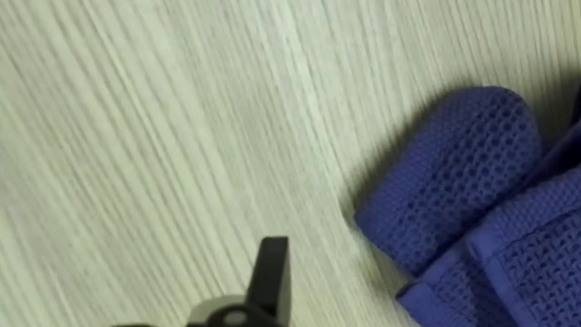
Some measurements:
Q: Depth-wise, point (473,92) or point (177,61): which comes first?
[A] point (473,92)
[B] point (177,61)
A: B
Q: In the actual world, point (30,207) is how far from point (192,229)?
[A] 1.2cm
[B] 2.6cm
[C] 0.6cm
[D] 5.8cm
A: D
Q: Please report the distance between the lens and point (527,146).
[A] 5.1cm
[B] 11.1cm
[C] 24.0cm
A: C
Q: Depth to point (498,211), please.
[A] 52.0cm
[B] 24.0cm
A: B
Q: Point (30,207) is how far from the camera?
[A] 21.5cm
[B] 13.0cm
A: A
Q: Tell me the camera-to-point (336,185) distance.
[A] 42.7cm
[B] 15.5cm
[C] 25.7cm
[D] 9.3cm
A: C
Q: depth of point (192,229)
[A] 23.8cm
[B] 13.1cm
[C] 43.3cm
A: A
